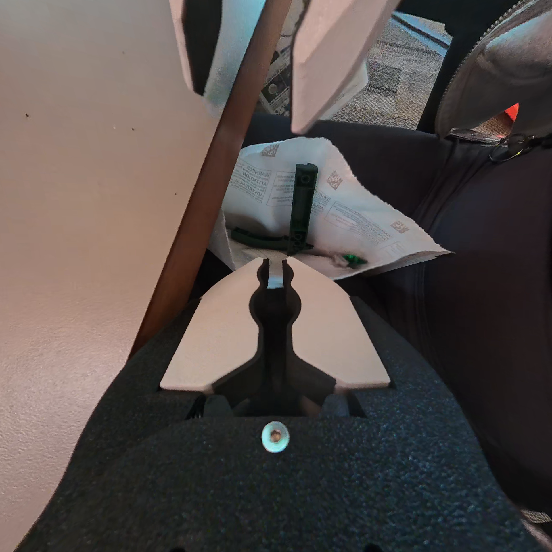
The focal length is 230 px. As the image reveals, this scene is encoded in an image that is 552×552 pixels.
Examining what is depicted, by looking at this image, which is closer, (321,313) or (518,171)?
(321,313)

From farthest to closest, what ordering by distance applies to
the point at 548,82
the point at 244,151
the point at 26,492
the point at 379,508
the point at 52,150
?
the point at 548,82, the point at 244,151, the point at 52,150, the point at 26,492, the point at 379,508

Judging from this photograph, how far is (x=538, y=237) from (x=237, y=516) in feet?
0.701

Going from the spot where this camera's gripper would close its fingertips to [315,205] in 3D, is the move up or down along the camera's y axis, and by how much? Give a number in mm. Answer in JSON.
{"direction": "up", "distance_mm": 44}

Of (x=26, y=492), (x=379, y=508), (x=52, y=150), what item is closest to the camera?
(x=379, y=508)

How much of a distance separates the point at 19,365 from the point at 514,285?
0.808ft

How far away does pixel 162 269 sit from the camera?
8.5 cm

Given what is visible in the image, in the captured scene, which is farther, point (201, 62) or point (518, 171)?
point (518, 171)

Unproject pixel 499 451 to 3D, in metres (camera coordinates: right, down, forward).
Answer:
(0.143, 0.112, 0.148)

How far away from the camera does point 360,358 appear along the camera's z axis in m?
0.071

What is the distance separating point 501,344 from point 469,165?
174mm

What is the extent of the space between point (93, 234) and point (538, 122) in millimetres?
365

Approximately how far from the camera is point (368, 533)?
3.8 cm

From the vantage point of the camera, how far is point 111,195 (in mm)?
89

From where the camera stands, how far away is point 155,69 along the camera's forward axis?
0.104 m

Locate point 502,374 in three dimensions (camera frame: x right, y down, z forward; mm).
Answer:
(142, 62, 145)

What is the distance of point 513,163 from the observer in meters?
0.185

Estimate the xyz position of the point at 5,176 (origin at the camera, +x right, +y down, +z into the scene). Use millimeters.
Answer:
(-105, -39, 90)

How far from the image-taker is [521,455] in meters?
0.139

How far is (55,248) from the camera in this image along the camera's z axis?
0.084 meters

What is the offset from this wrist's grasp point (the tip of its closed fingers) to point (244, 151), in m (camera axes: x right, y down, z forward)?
(-0.022, -0.078, 0.017)

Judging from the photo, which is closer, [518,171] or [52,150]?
[52,150]

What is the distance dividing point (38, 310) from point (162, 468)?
0.238 feet

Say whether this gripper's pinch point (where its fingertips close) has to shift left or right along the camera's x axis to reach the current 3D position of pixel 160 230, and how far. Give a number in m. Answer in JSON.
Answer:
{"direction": "left", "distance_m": 0.044}

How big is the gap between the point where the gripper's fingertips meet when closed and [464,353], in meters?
0.147

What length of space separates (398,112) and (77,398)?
51.11 inches

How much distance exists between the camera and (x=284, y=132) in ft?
0.799
